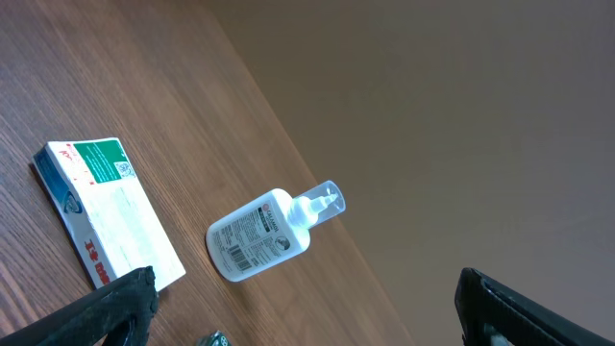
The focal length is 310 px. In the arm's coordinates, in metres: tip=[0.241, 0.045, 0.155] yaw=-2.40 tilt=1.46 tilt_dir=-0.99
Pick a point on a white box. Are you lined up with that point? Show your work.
White box: pixel (122, 244)
Spot straight below the gripper: below the picture
Gap right in the picture ≈ -0.006 m
Gap up in the picture ≈ 0.082 m
Picture right, in the arm's axes = (cos(yaw), sin(yaw)) = (cos(-2.40), sin(-2.40)) = (-0.737, -0.675)
Picture up, in the arm's axes = (-sin(yaw), cos(yaw)) = (0.675, -0.737)
Move = gap right * picture right + gap up * picture up = -0.006 * (-0.737, -0.675) + 0.082 * (0.675, -0.737) = (0.060, -0.056) m
Goal = tip + move = (0.241, 0.045) + (0.060, -0.056) = (0.301, -0.011) m
Distance to move = sqrt(0.060^2 + (-0.056)^2) = 0.082 m
Lined up (within 0.02 m)? 0.082 >= 0.02, so no
